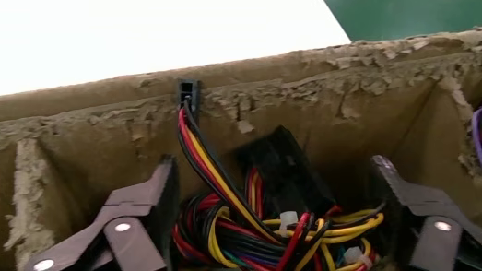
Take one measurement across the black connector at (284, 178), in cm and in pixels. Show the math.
True span ≈ 2.4 cm
Endpoints: (264, 192), (308, 163)
Apparent span = √((308 - 264)² + (192 - 163)²) = 53 px
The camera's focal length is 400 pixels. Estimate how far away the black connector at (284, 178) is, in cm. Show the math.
Depth = focal length · true span / apparent span = 400 · 2.4 / 53 = 18.1 cm
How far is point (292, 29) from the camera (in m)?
0.611
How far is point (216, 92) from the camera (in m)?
0.174
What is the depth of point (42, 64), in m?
0.543
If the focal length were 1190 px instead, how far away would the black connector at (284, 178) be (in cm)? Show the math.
Depth = focal length · true span / apparent span = 1190 · 2.4 / 53 = 53.9 cm
